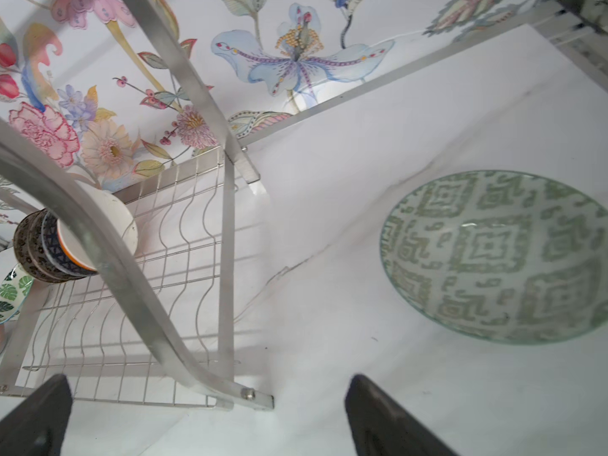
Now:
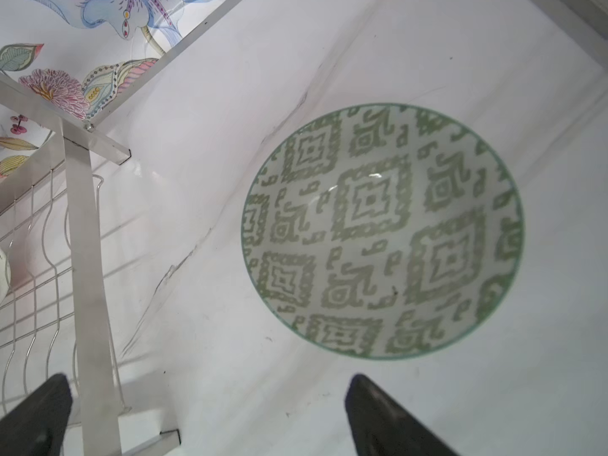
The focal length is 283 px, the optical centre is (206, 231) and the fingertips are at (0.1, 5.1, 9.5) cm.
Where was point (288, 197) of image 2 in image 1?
[415, 228]
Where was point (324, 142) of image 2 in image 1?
[457, 192]
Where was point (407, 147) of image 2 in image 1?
[532, 208]
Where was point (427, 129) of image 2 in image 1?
[554, 195]
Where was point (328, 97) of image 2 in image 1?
[455, 166]
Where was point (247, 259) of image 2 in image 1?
[383, 259]
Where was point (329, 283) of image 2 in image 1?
[444, 301]
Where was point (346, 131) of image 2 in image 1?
[480, 188]
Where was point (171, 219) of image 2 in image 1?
[290, 232]
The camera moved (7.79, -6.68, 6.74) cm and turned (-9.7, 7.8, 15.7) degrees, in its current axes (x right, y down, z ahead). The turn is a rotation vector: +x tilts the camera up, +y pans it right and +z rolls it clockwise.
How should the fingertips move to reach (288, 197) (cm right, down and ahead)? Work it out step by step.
Same point in image 1: (415, 228)
Lens distortion: small
Without the rotation = (415, 228) rotated by (9.7, -7.8, -15.7) degrees = (352, 133)
Shift in x = 352 - 288 = 64 px
Pixels from centre = 352 - 206 = 146 px
Depth = (focal length · move right - pixels from centre · move ahead) / shift = (283 · 7.79 - 146 · 6.74) / 64 = (2204.57 - 984.04) / 64 = 1220.53 / 64 = 19.1 cm
Right of the camera ≈ 5.5 cm
Down from the camera ≈ -2.1 cm
From the fingertips = (right, down, depth) - fingertips = (5.5, -2.1, 19.1) - (0.1, 5.1, 9.5) = (5.4, -7.2, 9.6) cm
Would the fingertips close on that exact spot? no
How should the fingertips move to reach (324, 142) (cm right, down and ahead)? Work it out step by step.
Same point in image 1: (457, 192)
Lens distortion: small
Without the rotation = (457, 192) rotated by (9.7, -7.8, -15.7) degrees = (382, 89)
Shift in x = 382 - 324 = 58 px
Pixels from centre = 382 - 206 = 176 px
Depth = (focal length · move right - pixels from centre · move ahead) / shift = (283 · 7.79 - 176 · 6.74) / 58 = (2204.57 - 1186.24) / 58 = 1018.33 / 58 = 17.6 cm
Right of the camera ≈ 7.3 cm
Down from the camera ≈ -5.2 cm
From the fingertips = (right, down, depth) - fingertips = (7.3, -5.2, 17.6) - (0.1, 5.1, 9.5) = (7.2, -10.3, 8.1) cm
Would the fingertips close on that exact spot? no
